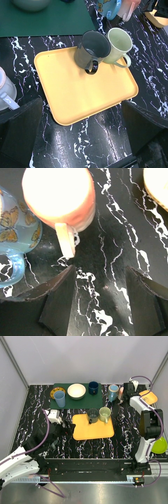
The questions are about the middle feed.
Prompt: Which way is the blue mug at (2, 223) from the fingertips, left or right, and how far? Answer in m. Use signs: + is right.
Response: -0.096

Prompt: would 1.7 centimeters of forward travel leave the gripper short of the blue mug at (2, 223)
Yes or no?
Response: yes

